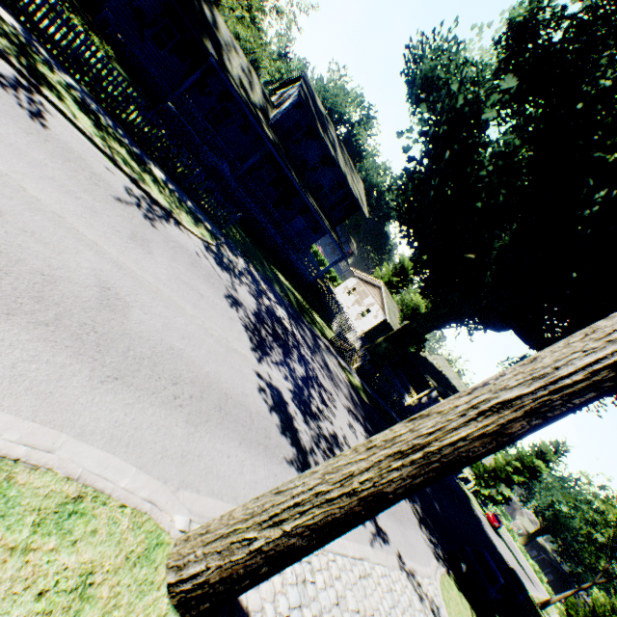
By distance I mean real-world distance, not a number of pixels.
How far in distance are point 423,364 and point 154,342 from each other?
41.4 m

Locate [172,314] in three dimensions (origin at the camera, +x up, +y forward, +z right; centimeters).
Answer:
(-15, 717, -317)

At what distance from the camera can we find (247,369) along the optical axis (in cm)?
873

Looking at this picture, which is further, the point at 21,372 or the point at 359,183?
the point at 359,183

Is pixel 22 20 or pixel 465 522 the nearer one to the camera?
pixel 22 20

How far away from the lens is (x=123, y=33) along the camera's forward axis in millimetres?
18297

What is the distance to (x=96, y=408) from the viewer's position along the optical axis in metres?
4.27

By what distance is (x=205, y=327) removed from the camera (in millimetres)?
8148

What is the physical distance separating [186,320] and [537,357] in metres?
6.90

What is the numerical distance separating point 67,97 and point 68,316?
8221 mm

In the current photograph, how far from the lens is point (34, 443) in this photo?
3430mm

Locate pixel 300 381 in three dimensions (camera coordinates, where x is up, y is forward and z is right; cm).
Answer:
(-281, 1193, -32)

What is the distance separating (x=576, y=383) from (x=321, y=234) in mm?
27424

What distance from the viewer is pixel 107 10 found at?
57.9 feet

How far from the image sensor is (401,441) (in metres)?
3.23

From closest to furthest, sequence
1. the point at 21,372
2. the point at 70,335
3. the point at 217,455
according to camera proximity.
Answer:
1. the point at 21,372
2. the point at 70,335
3. the point at 217,455

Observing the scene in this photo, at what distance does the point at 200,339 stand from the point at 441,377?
41626mm

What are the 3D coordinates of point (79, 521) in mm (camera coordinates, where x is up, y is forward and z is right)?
(-2248, 3262, -2421)

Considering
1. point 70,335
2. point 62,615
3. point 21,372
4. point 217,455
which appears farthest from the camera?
point 217,455

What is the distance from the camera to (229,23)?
253ft

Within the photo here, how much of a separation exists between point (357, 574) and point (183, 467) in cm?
544

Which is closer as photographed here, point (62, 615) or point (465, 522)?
point (62, 615)

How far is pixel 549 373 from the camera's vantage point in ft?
9.84
